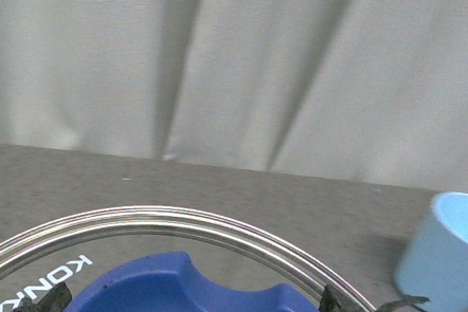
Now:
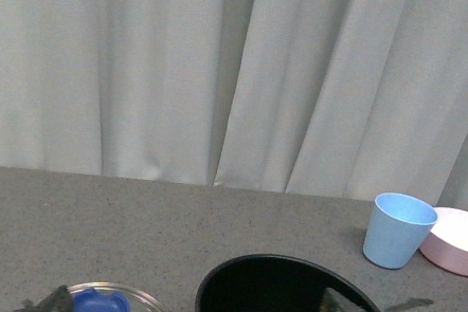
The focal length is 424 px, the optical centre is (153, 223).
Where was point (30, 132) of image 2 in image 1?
out of view
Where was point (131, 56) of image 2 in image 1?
out of view
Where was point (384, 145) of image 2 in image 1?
[427, 104]
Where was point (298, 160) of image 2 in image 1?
[294, 124]
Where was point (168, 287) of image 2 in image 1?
out of view
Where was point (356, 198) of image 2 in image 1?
[370, 181]
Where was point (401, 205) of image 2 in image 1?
out of view
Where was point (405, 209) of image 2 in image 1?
out of view
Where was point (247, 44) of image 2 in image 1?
out of view
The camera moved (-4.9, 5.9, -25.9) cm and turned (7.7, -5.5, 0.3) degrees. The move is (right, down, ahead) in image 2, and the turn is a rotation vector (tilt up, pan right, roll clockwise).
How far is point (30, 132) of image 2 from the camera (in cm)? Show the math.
Match in image 1: out of view, so can't triangulate
Estimated depth ≈ 71.0 cm
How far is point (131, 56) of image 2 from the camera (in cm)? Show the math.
Match in image 1: out of view, so can't triangulate
Estimated depth ≈ 63.9 cm
